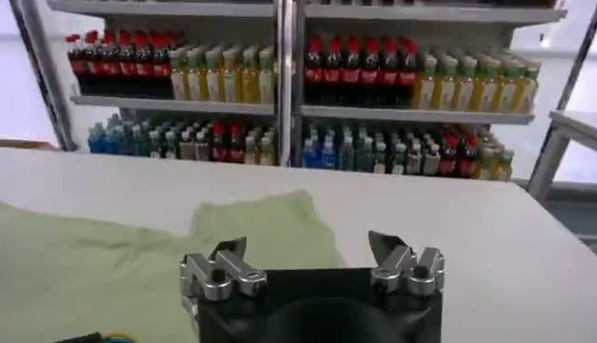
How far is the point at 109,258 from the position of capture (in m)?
0.354

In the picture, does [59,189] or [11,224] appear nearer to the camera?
[11,224]

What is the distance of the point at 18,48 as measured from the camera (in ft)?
6.107

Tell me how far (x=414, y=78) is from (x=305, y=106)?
16.79 inches

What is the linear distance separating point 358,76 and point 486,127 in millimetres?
751

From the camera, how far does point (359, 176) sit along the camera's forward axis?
0.557 m

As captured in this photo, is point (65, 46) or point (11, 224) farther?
point (65, 46)

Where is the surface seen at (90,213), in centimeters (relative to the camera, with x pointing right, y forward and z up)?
(-29.9, 43.3, -5.2)

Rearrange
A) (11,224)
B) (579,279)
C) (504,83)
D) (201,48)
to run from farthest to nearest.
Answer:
1. (201,48)
2. (504,83)
3. (11,224)
4. (579,279)

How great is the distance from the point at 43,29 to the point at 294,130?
5.716ft

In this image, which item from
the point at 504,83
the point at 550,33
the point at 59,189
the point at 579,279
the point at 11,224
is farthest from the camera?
the point at 550,33

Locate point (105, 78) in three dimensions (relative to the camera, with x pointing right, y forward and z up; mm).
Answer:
(-820, 1277, 412)

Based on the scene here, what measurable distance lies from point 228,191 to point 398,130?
1.130 meters

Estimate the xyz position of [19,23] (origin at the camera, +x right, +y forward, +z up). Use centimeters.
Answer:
(-103.0, 111.8, 55.9)

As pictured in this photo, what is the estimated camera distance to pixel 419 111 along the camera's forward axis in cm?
118.7

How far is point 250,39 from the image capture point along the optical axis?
143.1 cm

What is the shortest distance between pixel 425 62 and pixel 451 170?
0.445 metres

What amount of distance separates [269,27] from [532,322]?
142.6cm

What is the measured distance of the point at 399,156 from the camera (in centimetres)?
127.5

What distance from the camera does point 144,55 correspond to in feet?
4.031

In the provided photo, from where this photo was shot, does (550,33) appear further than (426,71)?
Yes

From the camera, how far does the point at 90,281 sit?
12.73 inches

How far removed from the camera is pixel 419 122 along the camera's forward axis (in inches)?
56.43
